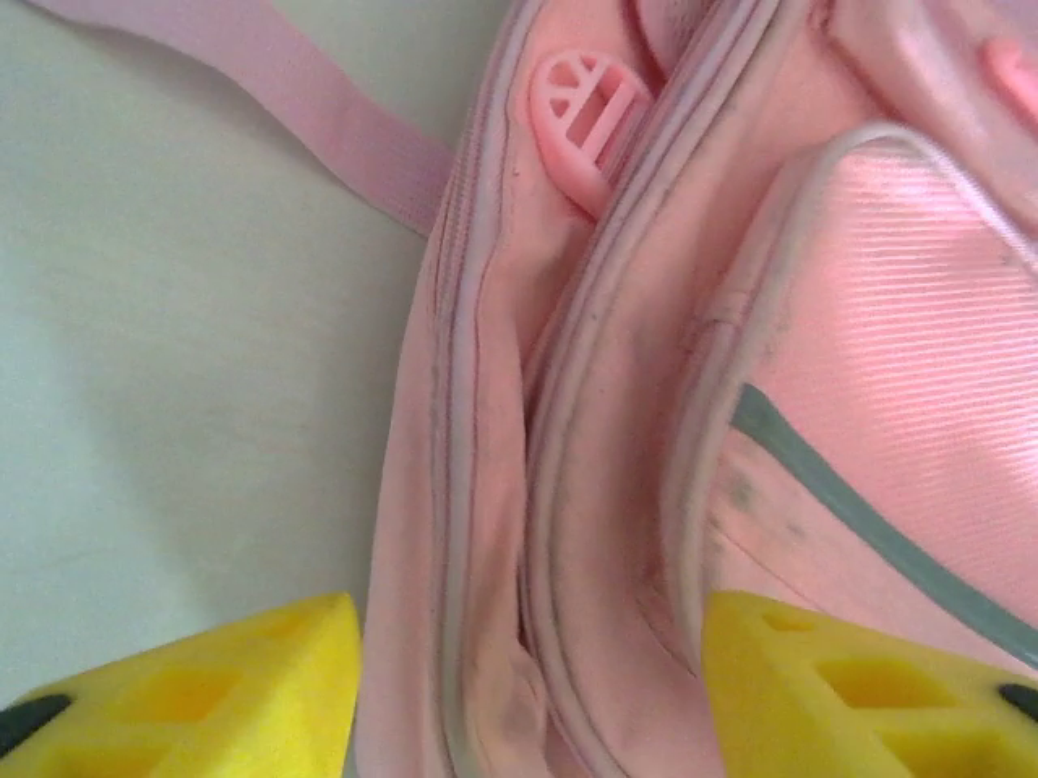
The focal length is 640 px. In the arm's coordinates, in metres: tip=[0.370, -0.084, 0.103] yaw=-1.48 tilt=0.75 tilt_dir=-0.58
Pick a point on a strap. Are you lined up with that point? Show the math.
Strap: at (292, 80)
Going straight down, the gripper lands at: (457, 586)
Error right in the image ≈ -0.025 m
Error up in the image ≈ 0.117 m
Image right, in the arm's axes = (cos(yaw), sin(yaw)) = (cos(-1.48), sin(-1.48)) = (0.091, -0.996)
Image up, in the arm's axes = (-sin(yaw), cos(yaw)) = (0.996, 0.091)
Move = error right · image right + error up · image up = -0.025 · (0.091, -0.996) + 0.117 · (0.996, 0.091) = (0.114, 0.036) m
New position = tip + move = (0.370, -0.084) + (0.114, 0.036) = (0.484, -0.048) m
Distance to move = √(0.114² + 0.036²) = 0.120 m
Lined up (within 0.02 m)? 0.120 ≥ 0.02, so no
